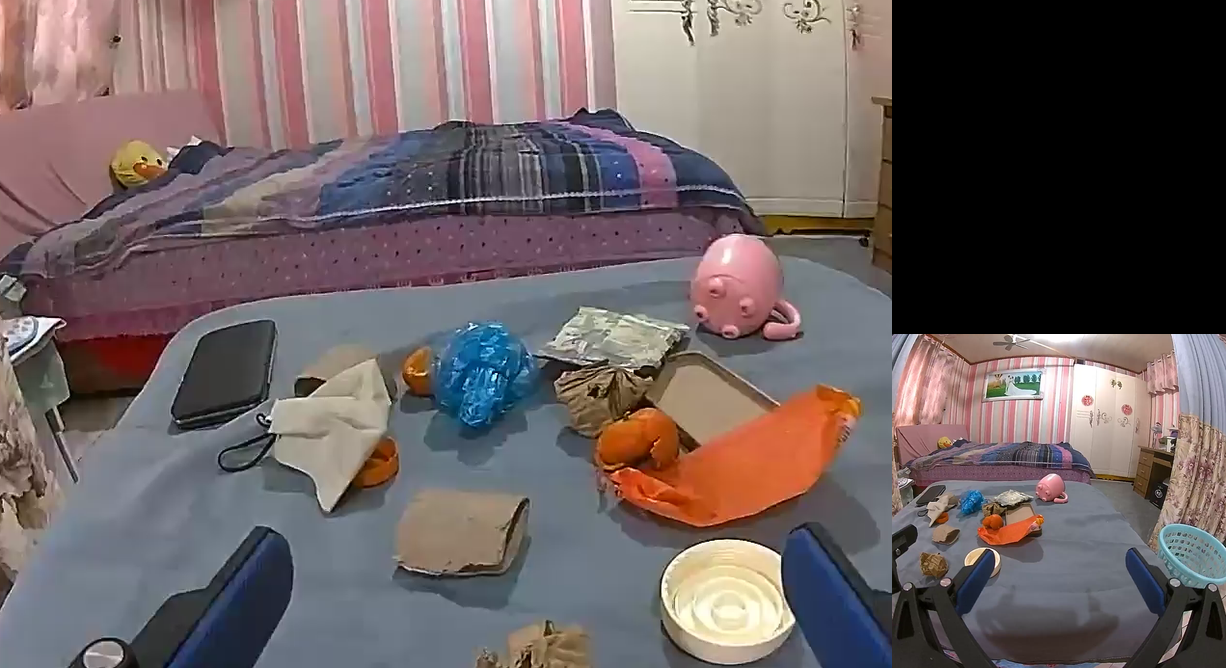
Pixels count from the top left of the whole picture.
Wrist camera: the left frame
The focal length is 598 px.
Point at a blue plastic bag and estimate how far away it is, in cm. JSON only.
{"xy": [486, 375], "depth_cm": 37.4}
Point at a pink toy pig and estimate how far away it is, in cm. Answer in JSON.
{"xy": [738, 286], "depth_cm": 46.0}
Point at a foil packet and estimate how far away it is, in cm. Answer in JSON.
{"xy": [617, 339], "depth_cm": 44.0}
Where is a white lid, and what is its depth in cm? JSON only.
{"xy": [724, 599], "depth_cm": 23.7}
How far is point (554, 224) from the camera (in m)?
1.326
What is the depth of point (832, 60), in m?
2.397
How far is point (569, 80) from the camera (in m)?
3.000
